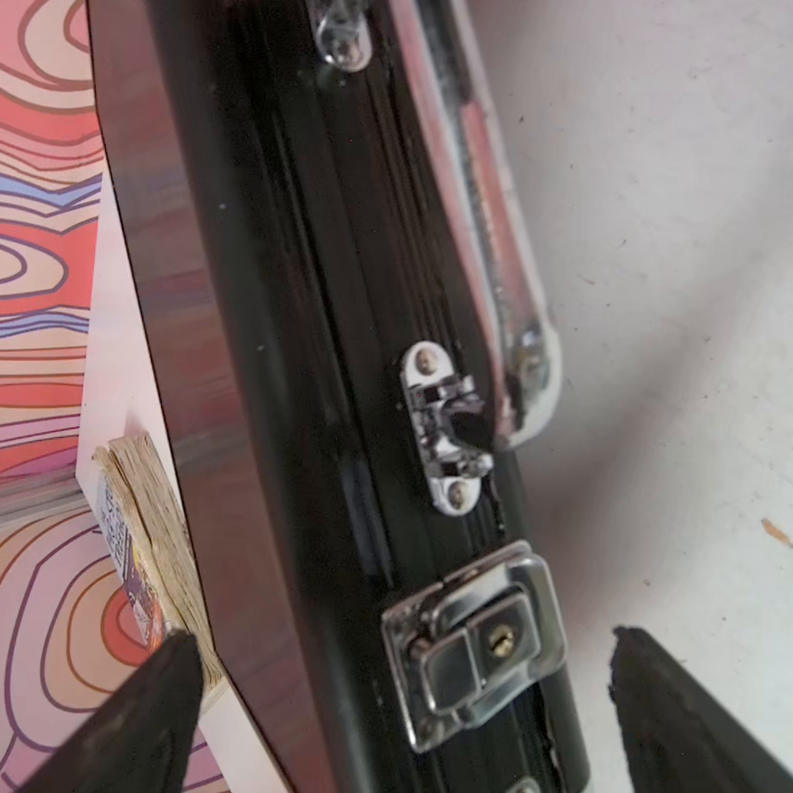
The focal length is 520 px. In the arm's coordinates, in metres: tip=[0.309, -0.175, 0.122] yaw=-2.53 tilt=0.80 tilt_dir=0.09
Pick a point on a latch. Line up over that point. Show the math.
Latch: at (474, 636)
Where the gripper would land: (403, 661)
Error right in the image ≈ 0.009 m
Error up in the image ≈ 0.004 m
Image right, in the arm's axes = (cos(yaw), sin(yaw)) = (cos(-2.53), sin(-2.53)) = (-0.819, -0.574)
Image up, in the arm's axes = (-sin(yaw), cos(yaw)) = (0.574, -0.819)
Move = error right × image right + error up × image up = 0.009 × (-0.819, -0.574) + 0.004 × (0.574, -0.819) = (-0.005, -0.008) m
Goal = tip + move = (0.309, -0.175) + (-0.005, -0.008) = (0.304, -0.183) m
Length of the move = √((-0.005)² + (-0.008)²) = 0.009 m
Already lined up (within 0.02 m)? 0.009 < 0.02, so yes
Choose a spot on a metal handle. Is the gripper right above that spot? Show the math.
Metal handle: at (428, 12)
Where the gripper would land: (403, 661)
Error right in the image ≈ 0.012 m
Error up in the image ≈ 0.100 m
Image right, in the arm's axes = (cos(yaw), sin(yaw)) = (cos(-2.53), sin(-2.53)) = (-0.819, -0.574)
Image up, in the arm's axes = (-sin(yaw), cos(yaw)) = (0.574, -0.819)
Move = error right × image right + error up × image up = 0.012 × (-0.819, -0.574) + 0.100 × (0.574, -0.819) = (0.048, -0.089) m
Goal = tip + move = (0.309, -0.175) + (0.048, -0.089) = (0.357, -0.264) m
Length of the move = √(0.048² + (-0.089)²) = 0.101 m
Lined up (within 0.02 m)? 0.101 ≥ 0.02, so no
